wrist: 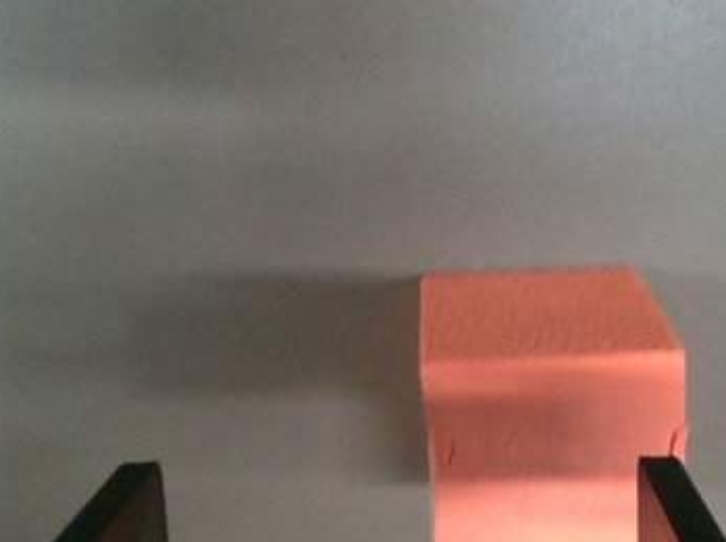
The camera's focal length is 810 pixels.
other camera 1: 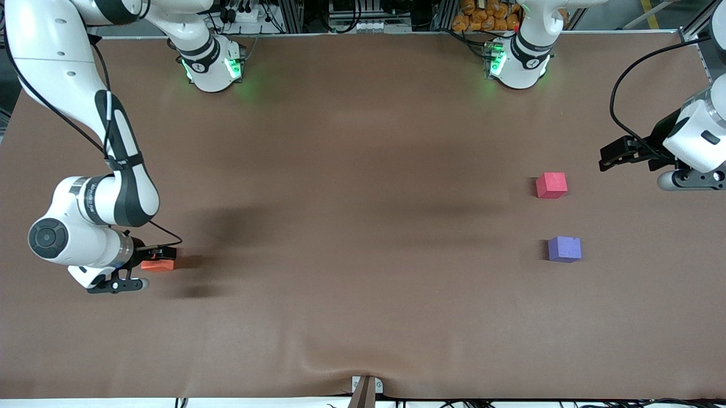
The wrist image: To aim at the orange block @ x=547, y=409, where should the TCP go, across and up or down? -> Right 3.1cm and up 1.0cm
